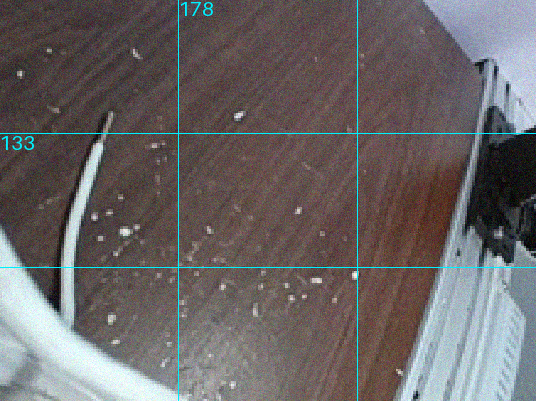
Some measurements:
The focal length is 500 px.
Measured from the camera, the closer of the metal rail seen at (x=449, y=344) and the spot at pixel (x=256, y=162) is the spot at pixel (x=256, y=162).
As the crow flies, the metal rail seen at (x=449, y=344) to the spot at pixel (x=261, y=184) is 18.4 centimeters.
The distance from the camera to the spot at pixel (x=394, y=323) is 30.5 centimeters.
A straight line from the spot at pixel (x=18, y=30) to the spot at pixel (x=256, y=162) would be 14.7 centimeters long.
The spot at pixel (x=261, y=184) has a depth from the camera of 27.5 centimeters.
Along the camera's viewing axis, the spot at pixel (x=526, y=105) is 63.4 centimeters out.
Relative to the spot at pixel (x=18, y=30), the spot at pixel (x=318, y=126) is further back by 11.0 centimeters.
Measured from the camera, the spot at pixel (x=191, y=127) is 26.0 centimeters away.
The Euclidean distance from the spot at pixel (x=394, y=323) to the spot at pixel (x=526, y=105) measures 48.5 centimeters.
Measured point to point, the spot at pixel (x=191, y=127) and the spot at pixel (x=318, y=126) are 9.9 centimeters apart.
